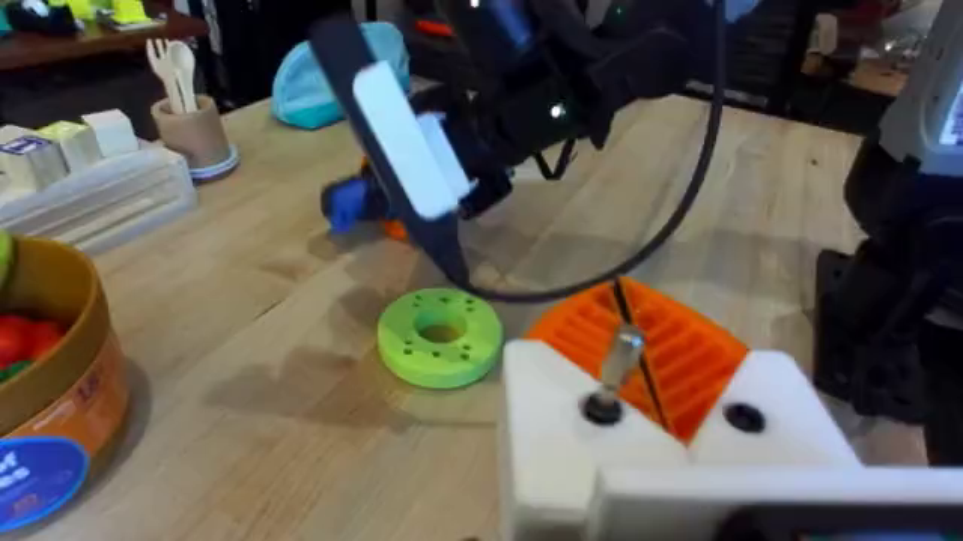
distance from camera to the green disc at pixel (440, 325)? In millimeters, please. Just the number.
408

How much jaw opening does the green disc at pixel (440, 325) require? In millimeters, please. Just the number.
85

